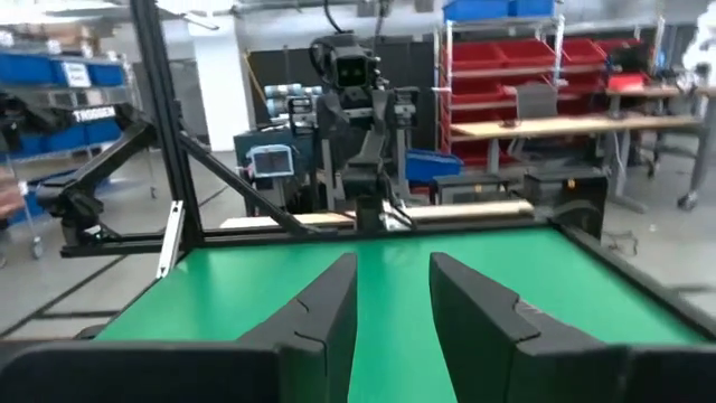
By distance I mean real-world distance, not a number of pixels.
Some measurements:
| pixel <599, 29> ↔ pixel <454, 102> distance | 2.0 metres |
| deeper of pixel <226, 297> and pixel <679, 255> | pixel <679, 255> |
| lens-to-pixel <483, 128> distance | 3.2 metres |
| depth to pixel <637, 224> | 2.8 metres |
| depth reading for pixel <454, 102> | 3.5 metres |
